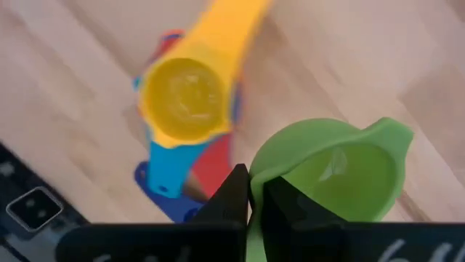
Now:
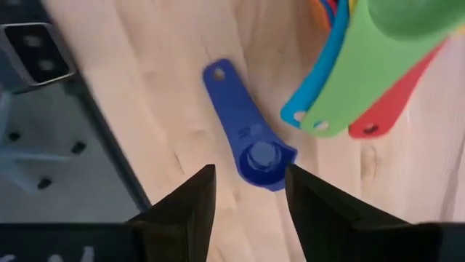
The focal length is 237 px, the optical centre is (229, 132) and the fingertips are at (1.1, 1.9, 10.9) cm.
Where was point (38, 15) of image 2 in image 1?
[25, 178]
